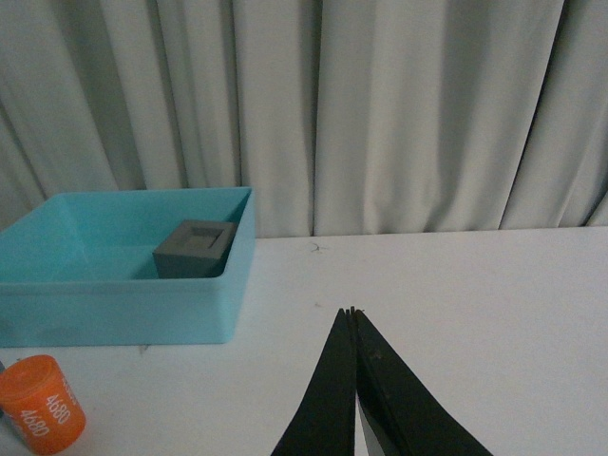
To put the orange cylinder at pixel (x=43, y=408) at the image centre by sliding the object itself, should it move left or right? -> right
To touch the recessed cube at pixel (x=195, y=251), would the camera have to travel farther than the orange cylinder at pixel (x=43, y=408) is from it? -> yes
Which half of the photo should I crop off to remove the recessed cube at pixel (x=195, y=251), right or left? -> left
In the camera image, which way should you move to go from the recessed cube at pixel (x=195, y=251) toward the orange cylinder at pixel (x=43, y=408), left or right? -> left
